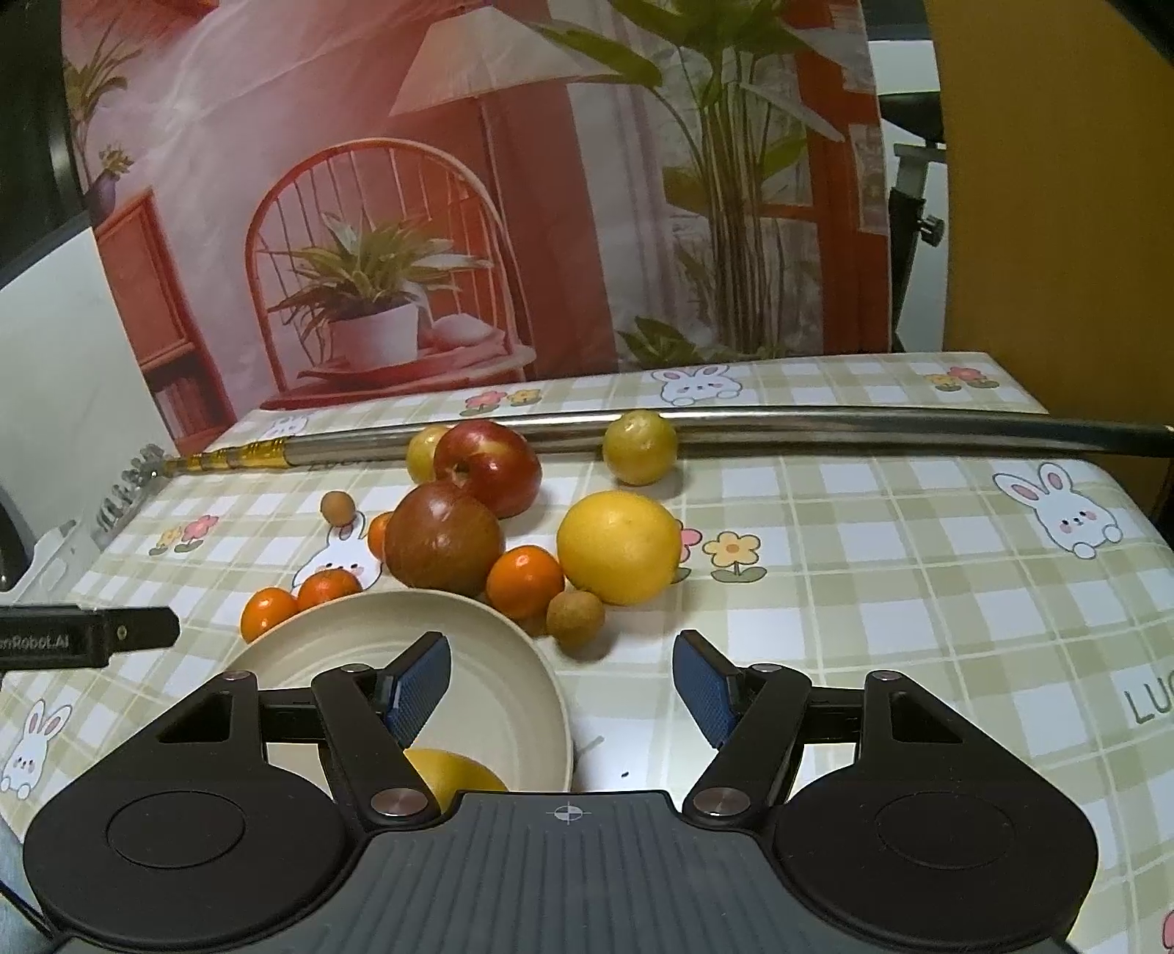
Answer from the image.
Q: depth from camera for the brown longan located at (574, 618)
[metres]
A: 0.255 metres
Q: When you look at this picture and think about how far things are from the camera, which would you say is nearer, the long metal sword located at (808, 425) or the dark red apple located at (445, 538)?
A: the dark red apple
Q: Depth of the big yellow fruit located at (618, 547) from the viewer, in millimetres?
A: 258 millimetres
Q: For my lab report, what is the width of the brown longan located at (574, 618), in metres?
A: 0.029 metres
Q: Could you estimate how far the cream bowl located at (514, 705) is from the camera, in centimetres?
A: 23.8 centimetres
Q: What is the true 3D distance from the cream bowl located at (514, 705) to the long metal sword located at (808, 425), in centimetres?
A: 27.1 centimetres
